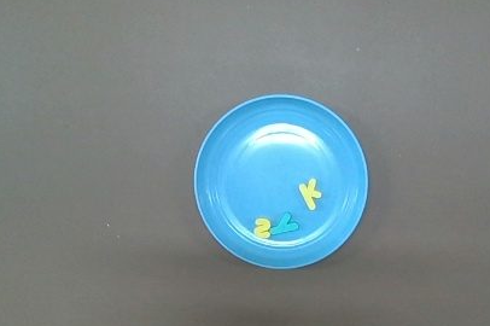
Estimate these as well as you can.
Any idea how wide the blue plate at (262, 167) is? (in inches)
The blue plate at (262, 167): about 7.8 inches.
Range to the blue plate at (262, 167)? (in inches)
The blue plate at (262, 167) sits about 21.5 inches away.
